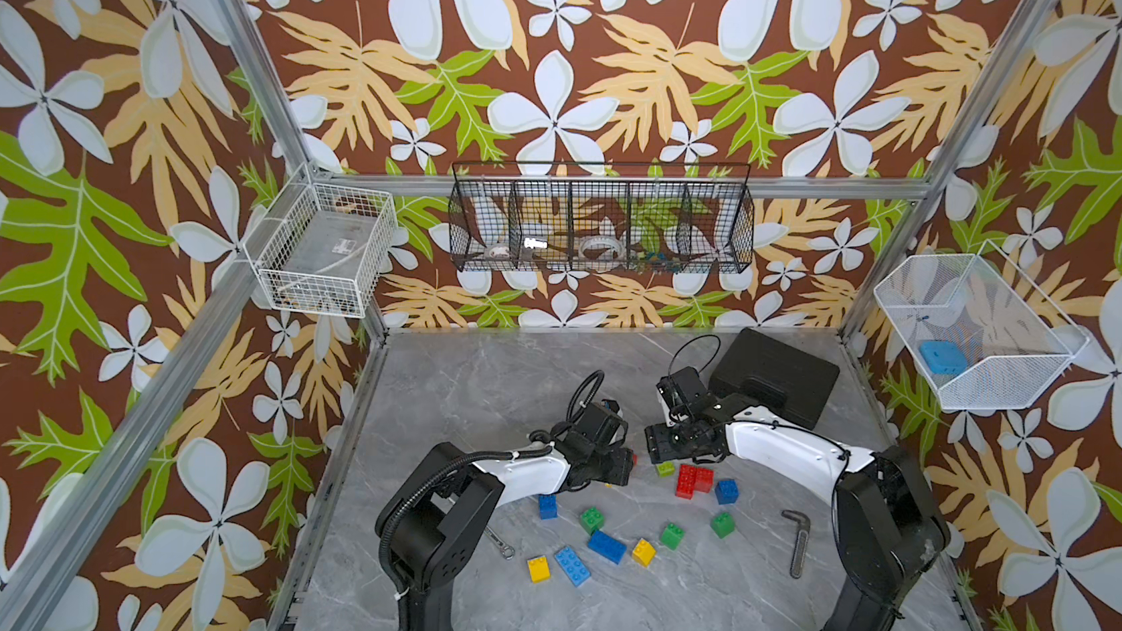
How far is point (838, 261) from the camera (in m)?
1.114
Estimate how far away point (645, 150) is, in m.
0.908
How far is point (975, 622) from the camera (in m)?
0.861
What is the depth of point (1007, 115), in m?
0.802
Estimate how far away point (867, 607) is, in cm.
55.8
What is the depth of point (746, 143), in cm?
90.1
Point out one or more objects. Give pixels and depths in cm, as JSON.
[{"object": "red long brick", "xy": [691, 480], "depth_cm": 94.9}, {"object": "blue square brick", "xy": [728, 490], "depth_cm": 92.9}, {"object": "dark blue long brick", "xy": [614, 549], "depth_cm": 87.6}, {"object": "yellow square brick", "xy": [644, 554], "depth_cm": 86.7}, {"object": "yellow square brick", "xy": [539, 569], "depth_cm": 84.7}, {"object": "blue object in basket", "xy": [943, 356], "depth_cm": 82.3}]
